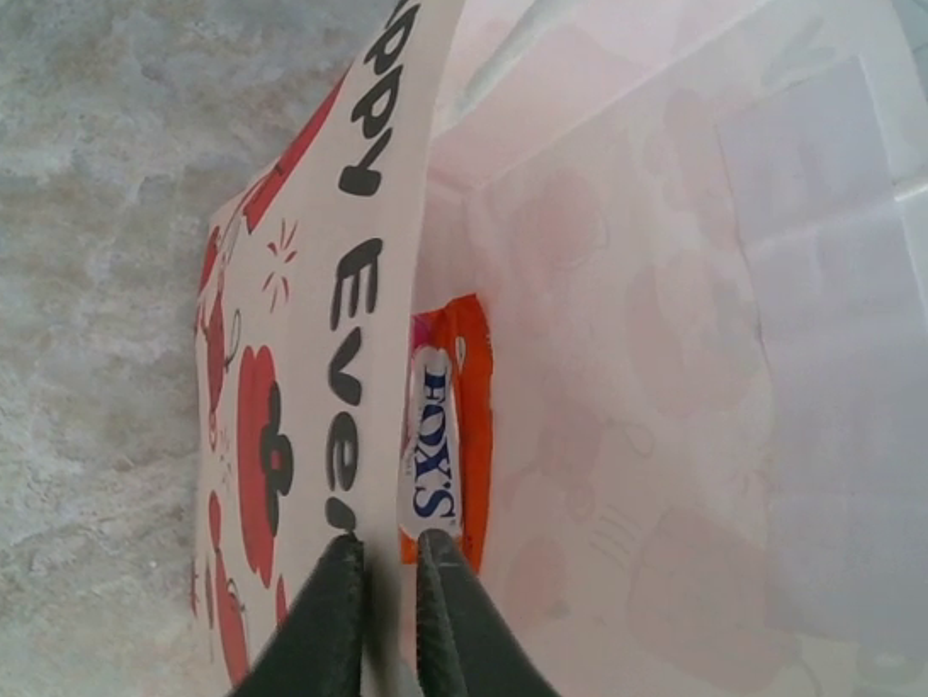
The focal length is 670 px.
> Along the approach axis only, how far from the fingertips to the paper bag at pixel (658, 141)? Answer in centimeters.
around 16.4 cm
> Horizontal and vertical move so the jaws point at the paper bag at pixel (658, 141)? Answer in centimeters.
9.3 cm right, 2.7 cm up
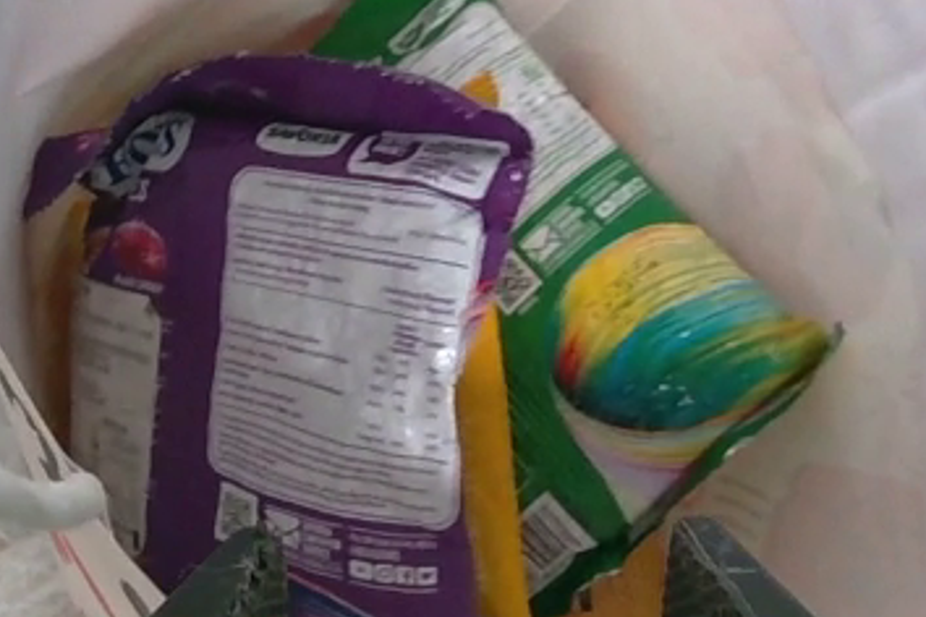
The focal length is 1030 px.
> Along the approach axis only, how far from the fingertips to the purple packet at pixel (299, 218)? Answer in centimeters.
around 10.5 cm
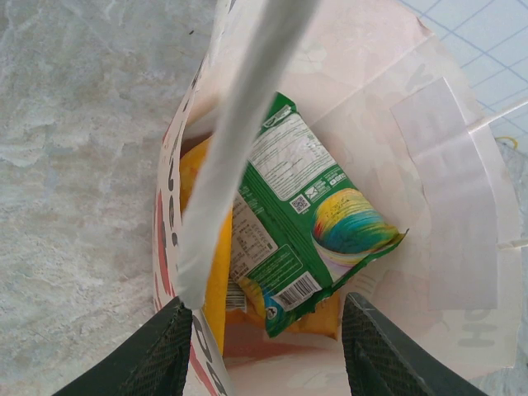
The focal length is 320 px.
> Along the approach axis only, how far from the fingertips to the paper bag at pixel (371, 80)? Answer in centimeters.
around 17.0 cm
